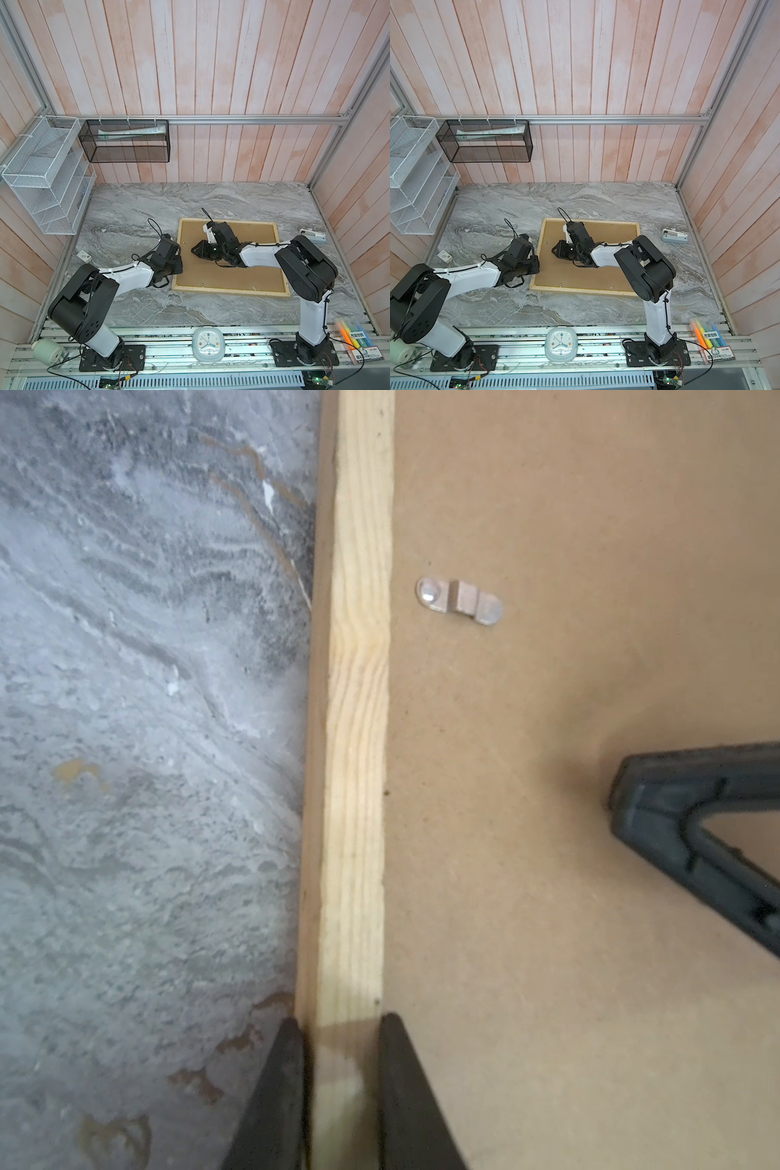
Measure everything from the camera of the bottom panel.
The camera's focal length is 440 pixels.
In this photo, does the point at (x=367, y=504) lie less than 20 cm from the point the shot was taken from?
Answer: Yes
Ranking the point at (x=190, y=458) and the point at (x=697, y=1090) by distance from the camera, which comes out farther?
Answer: My answer is the point at (x=697, y=1090).
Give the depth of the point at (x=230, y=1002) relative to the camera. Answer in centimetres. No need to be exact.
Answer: About 10 cm from the camera.
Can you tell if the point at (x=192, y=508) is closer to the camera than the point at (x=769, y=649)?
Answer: Yes
